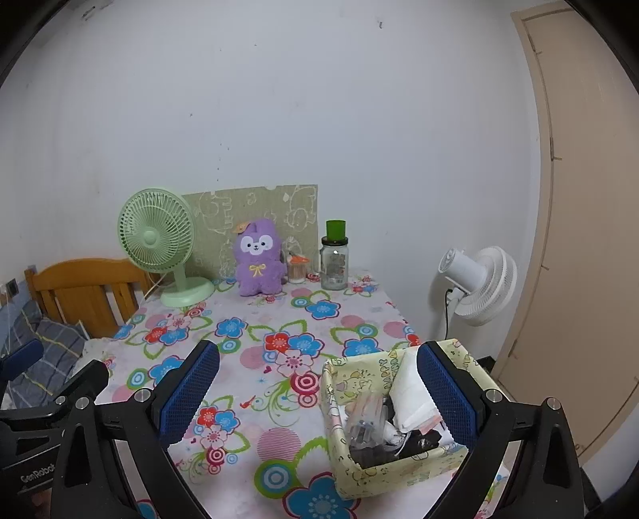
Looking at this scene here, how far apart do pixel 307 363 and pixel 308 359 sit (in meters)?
0.012

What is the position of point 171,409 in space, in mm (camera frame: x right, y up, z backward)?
(-48, -45, -62)

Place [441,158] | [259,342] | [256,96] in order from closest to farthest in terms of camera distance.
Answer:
[259,342] → [256,96] → [441,158]

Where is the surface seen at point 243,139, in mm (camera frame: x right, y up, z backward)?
(-216, 393, -623)

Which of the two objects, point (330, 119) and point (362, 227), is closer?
point (330, 119)

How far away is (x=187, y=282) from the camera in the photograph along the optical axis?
0.679 m

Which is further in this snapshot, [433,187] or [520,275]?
[520,275]

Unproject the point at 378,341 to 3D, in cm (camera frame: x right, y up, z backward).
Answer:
(11.9, -13.2, -46.3)

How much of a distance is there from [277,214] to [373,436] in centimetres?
64.9

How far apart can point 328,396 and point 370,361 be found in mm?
78

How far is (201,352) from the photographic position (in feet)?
0.308

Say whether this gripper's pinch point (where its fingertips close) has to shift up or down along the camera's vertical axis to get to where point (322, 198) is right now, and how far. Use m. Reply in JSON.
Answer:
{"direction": "up", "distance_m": 0.265}

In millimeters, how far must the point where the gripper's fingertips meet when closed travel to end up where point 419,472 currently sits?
185

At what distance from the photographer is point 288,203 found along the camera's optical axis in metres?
0.715

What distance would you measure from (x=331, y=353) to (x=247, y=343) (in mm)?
169

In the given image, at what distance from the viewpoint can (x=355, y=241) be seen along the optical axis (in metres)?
0.783

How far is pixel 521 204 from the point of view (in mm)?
799

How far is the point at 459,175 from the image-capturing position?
0.734 metres

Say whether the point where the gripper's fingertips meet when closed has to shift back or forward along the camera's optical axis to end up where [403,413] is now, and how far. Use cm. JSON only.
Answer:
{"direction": "forward", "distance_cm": 9.2}

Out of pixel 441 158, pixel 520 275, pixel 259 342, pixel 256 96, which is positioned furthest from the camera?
pixel 520 275

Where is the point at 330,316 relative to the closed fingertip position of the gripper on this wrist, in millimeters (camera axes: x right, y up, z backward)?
(27, -60, -422)

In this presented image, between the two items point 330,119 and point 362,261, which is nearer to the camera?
point 330,119

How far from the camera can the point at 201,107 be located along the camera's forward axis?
1.836ft

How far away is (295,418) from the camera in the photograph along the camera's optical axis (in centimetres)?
30.1

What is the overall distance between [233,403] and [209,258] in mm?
533

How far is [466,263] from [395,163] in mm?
388

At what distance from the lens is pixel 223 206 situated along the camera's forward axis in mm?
690
